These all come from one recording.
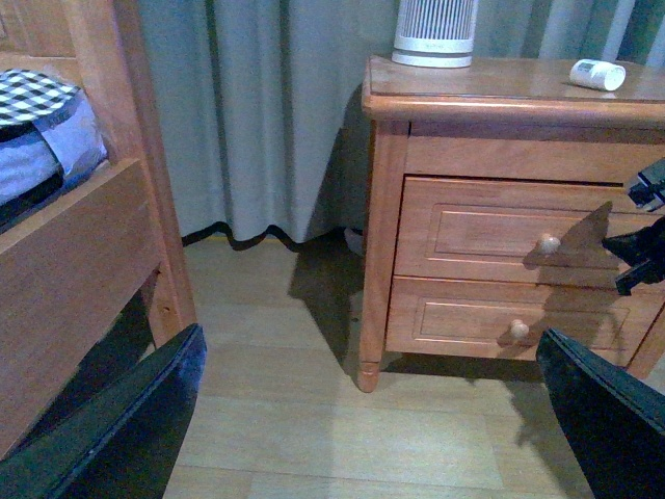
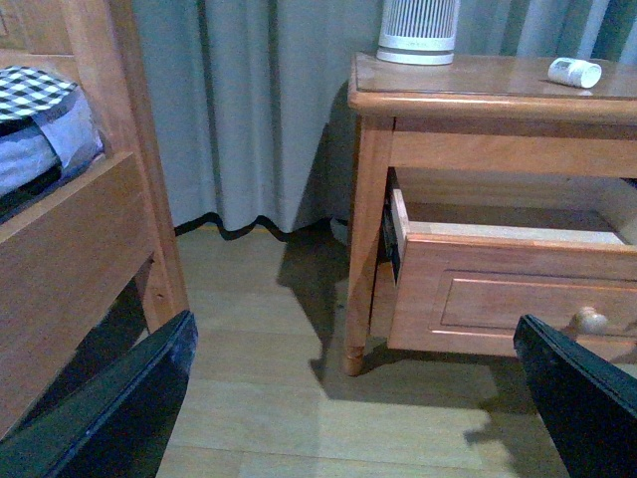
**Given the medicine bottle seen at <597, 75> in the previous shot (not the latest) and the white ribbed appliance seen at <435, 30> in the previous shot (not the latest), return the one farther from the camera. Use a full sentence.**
When the medicine bottle seen at <597, 75> in the previous shot (not the latest) and the white ribbed appliance seen at <435, 30> in the previous shot (not the latest) are compared by camera distance, the farther is the white ribbed appliance.

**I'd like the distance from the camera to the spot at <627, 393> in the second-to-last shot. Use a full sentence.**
Measured from the camera, the spot at <627, 393> in the second-to-last shot is 7.3 cm away.

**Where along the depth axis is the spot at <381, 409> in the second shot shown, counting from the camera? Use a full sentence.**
The camera is separated from the spot at <381, 409> in the second shot shown by 63.8 cm.

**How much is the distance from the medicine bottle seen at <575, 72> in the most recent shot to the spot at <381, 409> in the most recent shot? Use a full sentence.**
The segment joining the medicine bottle seen at <575, 72> in the most recent shot and the spot at <381, 409> in the most recent shot has a length of 53.8 cm.

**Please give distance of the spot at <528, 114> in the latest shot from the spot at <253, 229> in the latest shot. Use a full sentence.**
The direct distance between the spot at <528, 114> in the latest shot and the spot at <253, 229> in the latest shot works out to 82.6 cm.

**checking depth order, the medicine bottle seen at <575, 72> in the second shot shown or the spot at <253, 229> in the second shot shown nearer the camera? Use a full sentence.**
Comparing the medicine bottle seen at <575, 72> in the second shot shown with the spot at <253, 229> in the second shot shown, the nearer to the camera is the medicine bottle seen at <575, 72> in the second shot shown.

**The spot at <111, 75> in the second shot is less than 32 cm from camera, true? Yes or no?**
no

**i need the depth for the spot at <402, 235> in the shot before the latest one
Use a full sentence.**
The depth of the spot at <402, 235> in the shot before the latest one is 52.4 cm.

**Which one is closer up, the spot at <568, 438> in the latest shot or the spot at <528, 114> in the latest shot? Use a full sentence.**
Of the spot at <568, 438> in the latest shot and the spot at <528, 114> in the latest shot, the camera is closer to the spot at <568, 438> in the latest shot.

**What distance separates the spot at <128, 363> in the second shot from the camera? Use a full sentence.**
The z-distance from the camera to the spot at <128, 363> in the second shot is 7.6 cm.

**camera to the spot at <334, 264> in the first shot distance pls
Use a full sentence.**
The camera is separated from the spot at <334, 264> in the first shot by 102.8 cm.

